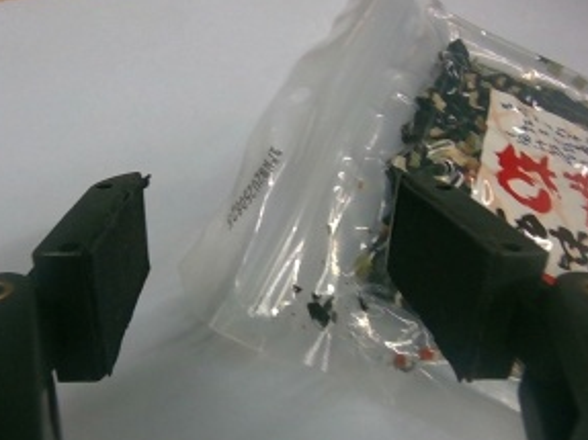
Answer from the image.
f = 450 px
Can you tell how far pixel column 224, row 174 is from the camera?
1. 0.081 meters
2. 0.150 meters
2.
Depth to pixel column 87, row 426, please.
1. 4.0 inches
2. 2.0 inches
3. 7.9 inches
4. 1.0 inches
1.
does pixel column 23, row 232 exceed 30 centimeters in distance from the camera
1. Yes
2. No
2.
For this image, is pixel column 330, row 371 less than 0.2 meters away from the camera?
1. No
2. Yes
2.
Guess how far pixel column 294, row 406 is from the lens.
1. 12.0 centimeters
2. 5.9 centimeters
1.
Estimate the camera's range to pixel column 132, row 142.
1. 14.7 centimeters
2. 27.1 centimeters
1.
